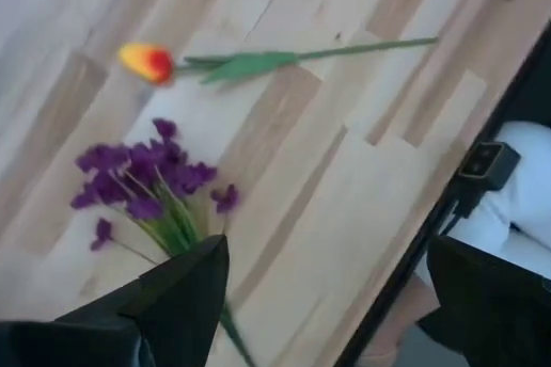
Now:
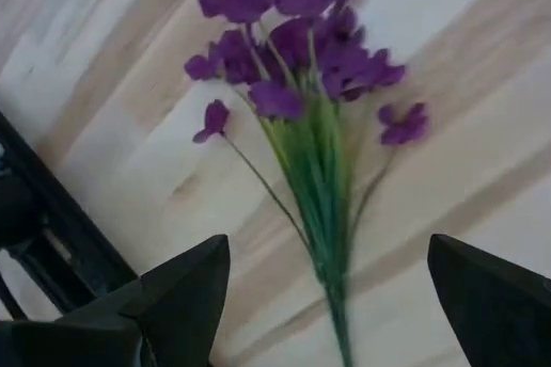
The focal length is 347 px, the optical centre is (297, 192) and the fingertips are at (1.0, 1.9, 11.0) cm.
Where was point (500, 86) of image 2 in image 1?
[269, 164]
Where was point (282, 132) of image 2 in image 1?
[155, 225]
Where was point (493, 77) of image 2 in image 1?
[264, 160]
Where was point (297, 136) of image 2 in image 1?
[166, 224]
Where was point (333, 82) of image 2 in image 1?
[177, 187]
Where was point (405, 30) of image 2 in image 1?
[209, 147]
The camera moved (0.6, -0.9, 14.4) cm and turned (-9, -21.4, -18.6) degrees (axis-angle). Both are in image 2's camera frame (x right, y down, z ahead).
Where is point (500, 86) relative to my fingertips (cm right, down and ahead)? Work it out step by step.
In image 1: (269, 164)
Lens distortion: small
Without the rotation = (269, 164) rotated by (9, 21.4, 18.6) degrees = (422, 120)
Parallax in x = 422 − 500 = -78 px
Pixels from centre = 422 − 297 = 125 px
Depth = (focal length × move right − pixels from centre × move ahead) ÷ parallax = (347 × 0.6 − 125 × 14.4) ÷ (-78) = (208.2 − 1800) ÷ (-78) = -1591.8 ÷ (-78) = 20.4 cm
Right of the camera ≈ 12.1 cm
Down from the camera ≈ -6.3 cm
From the fingertips = (right, down, depth) − fingertips = (12.1, -6.3, 20.4) − (1.0, 1.9, 11.0) = (11.1, -8.2, 9.4) cm
If I closed now, would that point be between the fingertips? no
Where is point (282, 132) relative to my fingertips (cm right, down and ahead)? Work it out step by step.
In image 1: (155, 225)
Lens distortion: small, but the shift is too small to rely on once the turn is undone
Depth by eye ≈ 23.1 cm
Right of the camera = (x − centre x) × depth ÷ focal length = (282 − 297) × 23.1 ÷ 347 = -1.0 cm
Down from the camera = (y − centre y) × depth ÷ focal length = (132 − 192) × 23.1 ÷ 347 = -4.0 cm
From the fingertips = (right, down, depth) − fingertips = (-1.0, -4.0, 23.1) − (1.0, 1.9, 11.0) = (-2.0, -5.9, 12.1) cm
If I closed now, would that point be between the fingertips? no
